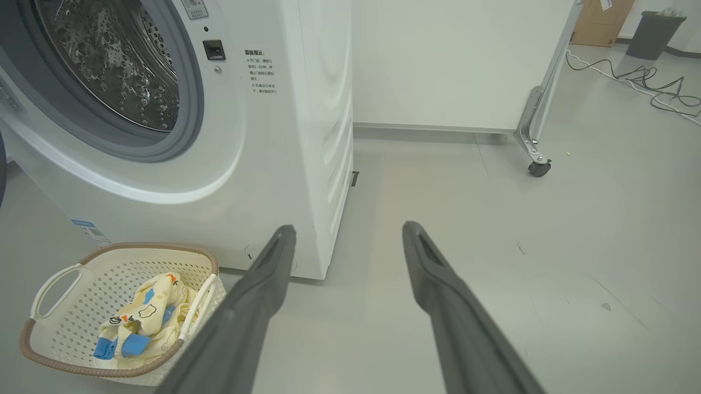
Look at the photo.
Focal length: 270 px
From the camera, how far is the caster near (539, 168) in millimetres?
837 mm
Find out if the point at (52, 148) is farther than 800 mm from the camera
Yes or no?
no
Report the depth value at the point at (541, 120). I need it in millimetres.
930 mm
is the point at (615, 215) behind the point at (73, 102) depth-wise
Yes or no?
yes
